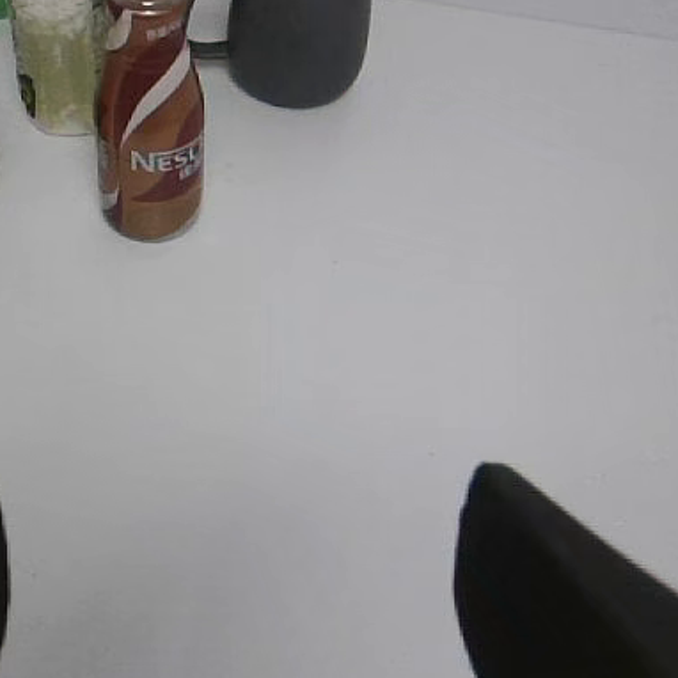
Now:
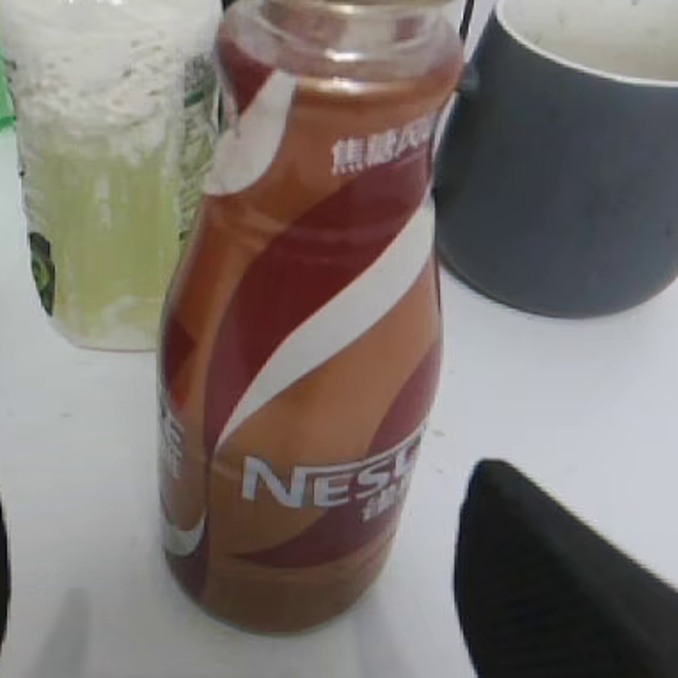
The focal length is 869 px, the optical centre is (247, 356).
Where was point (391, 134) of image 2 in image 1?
[164, 27]
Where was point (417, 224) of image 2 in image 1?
[182, 57]
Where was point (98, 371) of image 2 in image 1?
[61, 146]
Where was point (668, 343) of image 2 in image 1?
[348, 118]
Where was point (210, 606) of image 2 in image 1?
[125, 230]
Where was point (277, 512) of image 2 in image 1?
[145, 174]
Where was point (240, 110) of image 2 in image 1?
[115, 20]
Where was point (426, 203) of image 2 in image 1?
[185, 49]
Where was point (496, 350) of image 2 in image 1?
[261, 126]
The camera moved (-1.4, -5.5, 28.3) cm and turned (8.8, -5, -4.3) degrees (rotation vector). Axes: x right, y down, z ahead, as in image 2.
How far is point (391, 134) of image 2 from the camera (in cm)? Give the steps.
Match in image 1: (164, 27)
Lens distortion: small
Corrected for the turn = (164, 27) rotated by (-8.8, 5, 4.3) degrees = (261, 171)
Disparity in x = 261 - 391 = -130 px
Pixels from centre = 261 - 247 = 14 px
Depth = (focal length * move right - pixels from centre * move ahead) / disparity = (869 * (-1.4) - 14 * 28.3) / (-130) = (-1216.6 - 396.2) / (-130) = -1612.8 / (-130) = 12.4 cm
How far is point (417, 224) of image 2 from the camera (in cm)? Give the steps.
Match in image 1: (182, 57)
Lens distortion: small
Corrected for the turn = (182, 57) rotated by (-8.8, 5, 4.3) degrees = (276, 199)
Disparity in x = 276 - 417 = -141 px
Pixels from centre = 276 - 247 = 29 px
Depth = (focal length * move right - pixels from centre * move ahead) / disparity = (869 * (-1.4) - 29 * 28.3) / (-141) = (-1216.6 - 820.7) / (-141) = -2037.3 / (-141) = 14.4 cm
